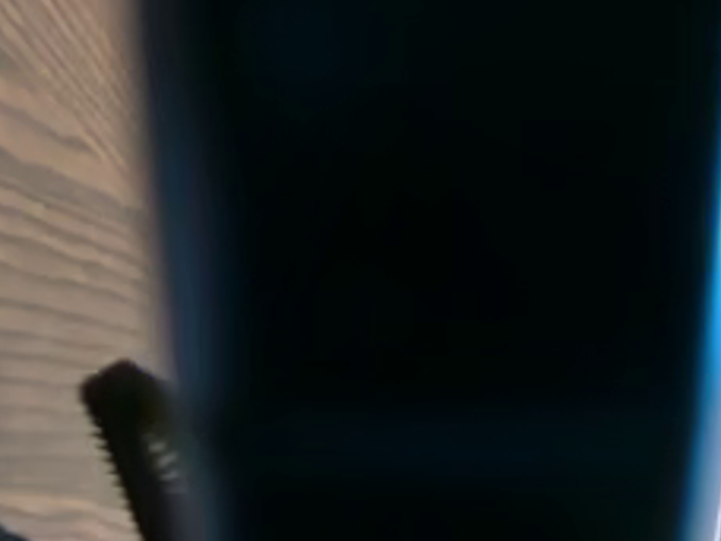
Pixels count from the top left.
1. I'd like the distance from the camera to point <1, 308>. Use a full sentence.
Measured from the camera, point <1, 308> is 32.3 centimetres away.
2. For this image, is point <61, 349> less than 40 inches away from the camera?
yes
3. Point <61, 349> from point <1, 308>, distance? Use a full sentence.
Between point <61, 349> and point <1, 308>, the distance is 5.5 centimetres.
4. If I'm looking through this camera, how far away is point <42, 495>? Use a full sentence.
The camera is separated from point <42, 495> by 38.5 centimetres.
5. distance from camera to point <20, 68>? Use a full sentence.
From the viewpoint of this photo, point <20, 68> is 30.4 centimetres away.
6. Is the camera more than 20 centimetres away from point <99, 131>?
yes
